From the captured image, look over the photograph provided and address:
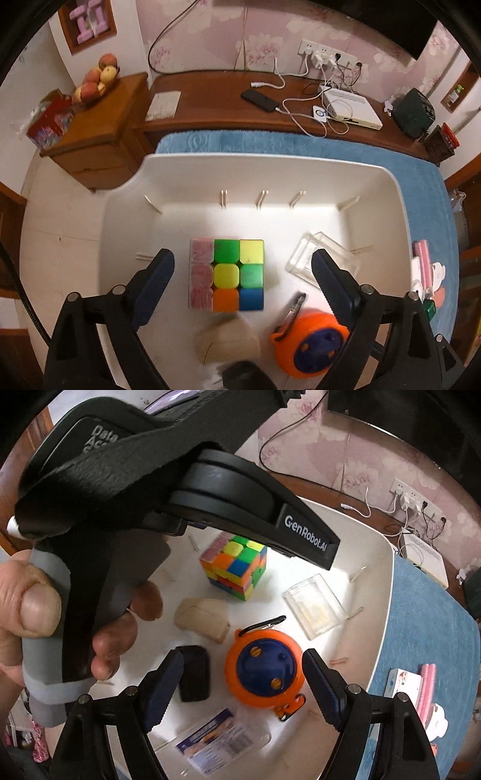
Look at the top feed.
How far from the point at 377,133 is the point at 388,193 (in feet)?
2.794

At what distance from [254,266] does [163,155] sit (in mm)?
97

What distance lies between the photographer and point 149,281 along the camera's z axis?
0.074 metres

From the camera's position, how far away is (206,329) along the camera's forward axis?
5.84 inches

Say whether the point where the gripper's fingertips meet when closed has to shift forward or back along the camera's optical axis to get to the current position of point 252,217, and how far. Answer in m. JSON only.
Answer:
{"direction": "forward", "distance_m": 0.060}

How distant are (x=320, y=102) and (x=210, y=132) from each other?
72.4 centimetres

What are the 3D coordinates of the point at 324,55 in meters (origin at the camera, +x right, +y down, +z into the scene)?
(0.406, -0.712, 0.619)

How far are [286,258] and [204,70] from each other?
0.949 m

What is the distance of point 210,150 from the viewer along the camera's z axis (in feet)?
0.714

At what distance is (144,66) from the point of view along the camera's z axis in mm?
583

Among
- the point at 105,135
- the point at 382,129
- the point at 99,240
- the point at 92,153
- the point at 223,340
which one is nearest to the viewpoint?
the point at 99,240

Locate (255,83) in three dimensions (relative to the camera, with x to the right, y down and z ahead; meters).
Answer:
(0.067, -0.536, 0.715)

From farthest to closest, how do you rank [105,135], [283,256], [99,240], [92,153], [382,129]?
1. [382,129]
2. [92,153]
3. [105,135]
4. [283,256]
5. [99,240]

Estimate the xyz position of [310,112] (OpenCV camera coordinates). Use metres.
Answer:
(0.286, -0.366, 0.668)

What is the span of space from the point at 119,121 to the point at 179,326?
24.42 inches

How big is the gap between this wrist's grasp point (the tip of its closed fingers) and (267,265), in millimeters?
61

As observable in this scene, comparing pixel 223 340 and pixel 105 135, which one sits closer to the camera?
pixel 223 340

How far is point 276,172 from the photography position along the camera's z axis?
13.9 centimetres

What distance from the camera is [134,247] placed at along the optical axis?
0.431 ft

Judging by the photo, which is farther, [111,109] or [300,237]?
[111,109]

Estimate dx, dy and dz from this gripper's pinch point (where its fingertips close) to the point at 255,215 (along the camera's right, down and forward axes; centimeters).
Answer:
(1.5, -2.0, 6.1)

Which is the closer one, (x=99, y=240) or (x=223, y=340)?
(x=99, y=240)

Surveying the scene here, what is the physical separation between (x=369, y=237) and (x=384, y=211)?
0.113ft

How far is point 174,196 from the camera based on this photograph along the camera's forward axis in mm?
167

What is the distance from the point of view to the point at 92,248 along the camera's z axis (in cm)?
75.2

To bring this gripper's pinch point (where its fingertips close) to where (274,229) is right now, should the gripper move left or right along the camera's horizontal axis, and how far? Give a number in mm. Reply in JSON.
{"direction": "right", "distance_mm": 35}

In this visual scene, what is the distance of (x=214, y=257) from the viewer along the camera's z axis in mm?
120
